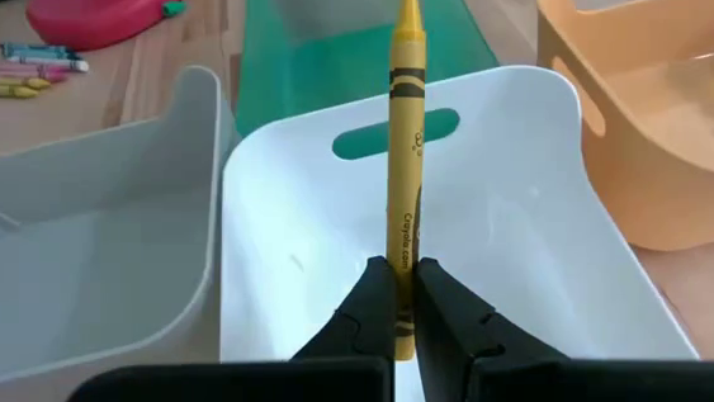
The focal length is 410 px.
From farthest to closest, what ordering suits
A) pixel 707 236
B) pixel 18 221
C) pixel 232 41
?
pixel 232 41 > pixel 18 221 > pixel 707 236

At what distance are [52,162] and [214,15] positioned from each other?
22.3cm

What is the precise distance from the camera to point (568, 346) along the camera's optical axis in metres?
0.172

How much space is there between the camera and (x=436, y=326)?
7.5cm

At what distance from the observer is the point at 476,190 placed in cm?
21.2

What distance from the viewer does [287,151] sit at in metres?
0.174

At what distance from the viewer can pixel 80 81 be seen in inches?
14.20

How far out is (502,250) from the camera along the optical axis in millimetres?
203

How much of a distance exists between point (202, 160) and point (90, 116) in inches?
6.41

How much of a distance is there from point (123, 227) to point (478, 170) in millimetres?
212

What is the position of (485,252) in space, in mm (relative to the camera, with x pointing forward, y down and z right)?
(204, 26, 64)

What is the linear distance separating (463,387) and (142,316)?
0.206 metres

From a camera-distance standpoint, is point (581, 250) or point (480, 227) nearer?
point (581, 250)

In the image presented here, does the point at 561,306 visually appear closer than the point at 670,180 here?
No

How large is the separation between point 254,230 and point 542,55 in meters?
0.161

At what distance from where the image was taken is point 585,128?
0.172 m

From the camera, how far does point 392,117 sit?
95mm

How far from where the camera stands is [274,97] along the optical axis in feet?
0.891

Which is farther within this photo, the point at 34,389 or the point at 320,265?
the point at 320,265

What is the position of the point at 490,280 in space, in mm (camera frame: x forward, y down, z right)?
(196, 38, 64)

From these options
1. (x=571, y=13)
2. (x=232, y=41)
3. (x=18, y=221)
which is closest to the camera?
(x=571, y=13)

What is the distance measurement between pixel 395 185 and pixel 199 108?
0.150m

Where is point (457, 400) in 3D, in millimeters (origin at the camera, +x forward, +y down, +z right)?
(65, 32, 16)
